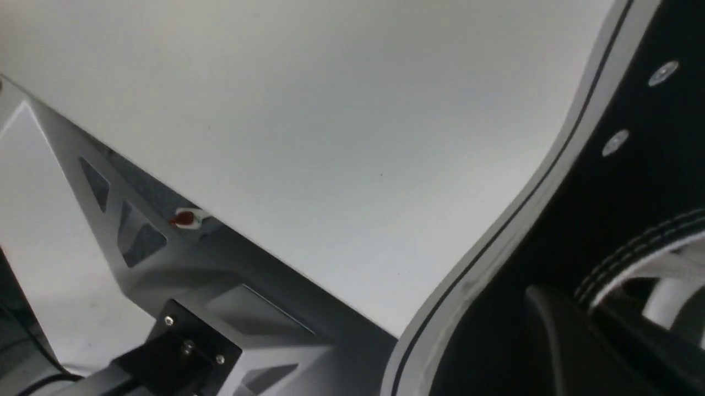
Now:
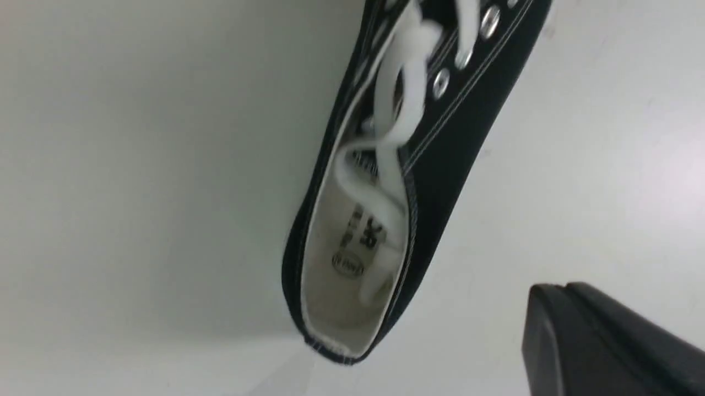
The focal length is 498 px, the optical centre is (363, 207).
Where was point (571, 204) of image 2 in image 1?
out of view
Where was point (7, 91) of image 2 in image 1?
[331, 38]
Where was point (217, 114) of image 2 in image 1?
[485, 72]
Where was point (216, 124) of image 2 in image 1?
[483, 80]
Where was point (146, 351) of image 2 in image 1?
[390, 256]
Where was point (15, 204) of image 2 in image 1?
[321, 125]
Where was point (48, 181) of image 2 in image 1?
[346, 111]
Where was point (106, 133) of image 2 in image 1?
[395, 79]
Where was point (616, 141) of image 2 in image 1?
out of view
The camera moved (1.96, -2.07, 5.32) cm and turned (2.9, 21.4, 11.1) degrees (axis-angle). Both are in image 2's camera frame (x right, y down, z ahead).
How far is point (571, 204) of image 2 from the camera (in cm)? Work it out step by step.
Same point in image 1: out of view, so can't triangulate
Depth ≈ 30.0 cm
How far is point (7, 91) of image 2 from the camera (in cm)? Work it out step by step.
Same point in image 1: (331, 38)
Lens distortion: small
With the camera's turn undone = (331, 38) rotated by (-2.9, -21.4, -11.1) degrees = (99, 78)
Shift in x = 99 − 7 = 92 px
Pixels from centre = 99 − 363 = -264 px
Depth = (focal length × move right − pixels from centre × move ahead) ÷ shift = (498 × 1.96 − (-264) × 5.32) ÷ 92 = (976.08 − (-1404.48)) ÷ 92 = 2380.56 ÷ 92 = 25.9 cm
